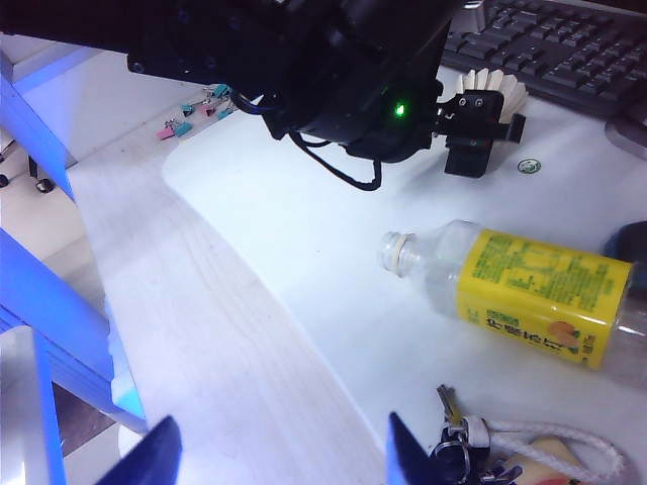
Query: Say the depth of the point at (x=192, y=257). No need to be exact.
Result: Roughly 21in
Query: Estimate the depth separation of the point at (x=541, y=178) relative to the point at (x=131, y=15). No need to be exact.
Result: Roughly 7in
Query: camera to the point at (x=480, y=183) longer than camera to the point at (x=108, y=186)? (yes/no)
Result: No
Query: Pick the nearer of the point at (x=418, y=132) and the point at (x=614, y=130).
Result: The point at (x=418, y=132)
